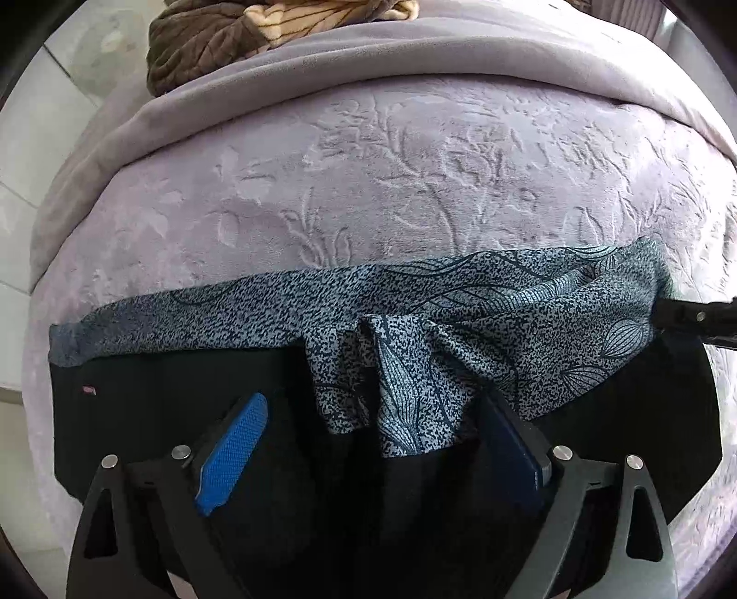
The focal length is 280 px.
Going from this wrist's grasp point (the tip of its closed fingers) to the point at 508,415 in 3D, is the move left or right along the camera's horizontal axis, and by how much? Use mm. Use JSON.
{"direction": "right", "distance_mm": 52}

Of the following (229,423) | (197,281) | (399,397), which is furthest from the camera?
(197,281)

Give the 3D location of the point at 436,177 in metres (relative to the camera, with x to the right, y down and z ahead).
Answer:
(0.044, -0.091, 0.164)

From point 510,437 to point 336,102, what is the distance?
27.1 centimetres

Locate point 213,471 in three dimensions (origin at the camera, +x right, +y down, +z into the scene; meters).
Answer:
(-0.046, 0.045, 0.066)

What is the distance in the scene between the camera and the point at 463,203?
15.8 cm

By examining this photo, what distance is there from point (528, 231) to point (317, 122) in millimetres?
184

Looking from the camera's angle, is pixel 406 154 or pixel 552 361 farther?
pixel 406 154

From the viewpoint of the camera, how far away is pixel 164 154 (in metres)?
0.22

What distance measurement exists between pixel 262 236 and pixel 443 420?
0.15 m

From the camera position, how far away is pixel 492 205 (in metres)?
0.16

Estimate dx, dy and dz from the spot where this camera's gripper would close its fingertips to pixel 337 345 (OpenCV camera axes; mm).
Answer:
(-14, -22, 2)

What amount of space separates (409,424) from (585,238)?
163mm

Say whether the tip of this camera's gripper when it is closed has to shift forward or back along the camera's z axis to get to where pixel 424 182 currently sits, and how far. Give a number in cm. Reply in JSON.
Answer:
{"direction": "forward", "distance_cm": 3.4}

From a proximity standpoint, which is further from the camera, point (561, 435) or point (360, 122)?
point (360, 122)

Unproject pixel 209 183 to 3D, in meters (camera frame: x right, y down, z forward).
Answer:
(-0.136, -0.115, 0.194)

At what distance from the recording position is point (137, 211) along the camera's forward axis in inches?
7.99

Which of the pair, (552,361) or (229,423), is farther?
(552,361)

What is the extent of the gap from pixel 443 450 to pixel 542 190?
0.18 m

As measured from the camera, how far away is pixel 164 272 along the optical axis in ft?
0.58

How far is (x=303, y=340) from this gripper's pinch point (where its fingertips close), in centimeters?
4.1

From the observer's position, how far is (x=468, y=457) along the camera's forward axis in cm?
12.1

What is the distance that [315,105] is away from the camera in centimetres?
19.9

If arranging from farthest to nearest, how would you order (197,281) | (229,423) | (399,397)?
(197,281) → (399,397) → (229,423)

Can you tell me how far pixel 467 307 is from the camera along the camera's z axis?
13.4 centimetres

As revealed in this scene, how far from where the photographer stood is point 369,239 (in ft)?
0.52

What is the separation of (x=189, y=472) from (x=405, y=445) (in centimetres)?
9.3
